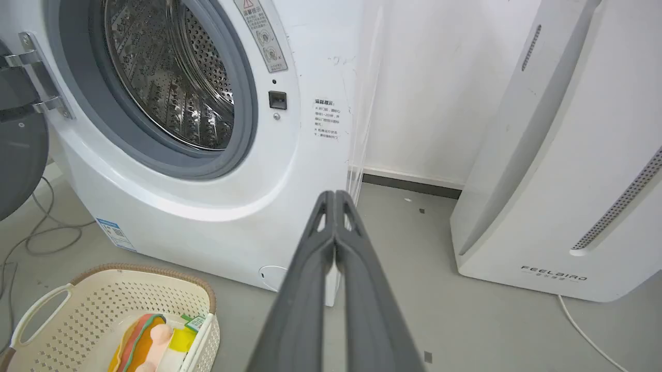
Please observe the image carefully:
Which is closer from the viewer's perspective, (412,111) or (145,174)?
(145,174)

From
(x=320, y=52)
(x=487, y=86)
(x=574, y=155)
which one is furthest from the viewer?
(x=487, y=86)

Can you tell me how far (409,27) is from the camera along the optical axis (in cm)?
67.3

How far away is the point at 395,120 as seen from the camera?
82.8 centimetres

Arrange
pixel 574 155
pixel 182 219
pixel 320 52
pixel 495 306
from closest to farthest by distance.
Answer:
pixel 320 52 < pixel 574 155 < pixel 182 219 < pixel 495 306

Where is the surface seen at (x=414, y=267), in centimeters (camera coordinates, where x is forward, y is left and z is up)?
(69.6, -22.7, -23.2)

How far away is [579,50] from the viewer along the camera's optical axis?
0.354 metres

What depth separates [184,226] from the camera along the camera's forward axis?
51.2cm

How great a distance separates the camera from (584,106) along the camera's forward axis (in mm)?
363

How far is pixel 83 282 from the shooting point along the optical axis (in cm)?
46.4

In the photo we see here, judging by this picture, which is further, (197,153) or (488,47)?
(488,47)

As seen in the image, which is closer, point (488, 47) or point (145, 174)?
point (145, 174)

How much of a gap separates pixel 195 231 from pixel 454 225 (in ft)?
2.237

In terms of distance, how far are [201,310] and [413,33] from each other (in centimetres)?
83.7

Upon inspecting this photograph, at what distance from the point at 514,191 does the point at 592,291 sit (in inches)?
14.94

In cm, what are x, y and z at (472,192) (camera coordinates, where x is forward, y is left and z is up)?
(65.7, -36.7, -2.5)

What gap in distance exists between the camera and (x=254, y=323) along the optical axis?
0.558 meters

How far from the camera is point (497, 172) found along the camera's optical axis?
1.721 feet

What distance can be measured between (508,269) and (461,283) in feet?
0.383

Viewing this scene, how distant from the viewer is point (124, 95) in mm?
478

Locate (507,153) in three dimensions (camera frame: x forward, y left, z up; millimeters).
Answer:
(498, -348, 60)

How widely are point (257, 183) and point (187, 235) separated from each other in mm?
240

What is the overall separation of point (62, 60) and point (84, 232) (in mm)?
610
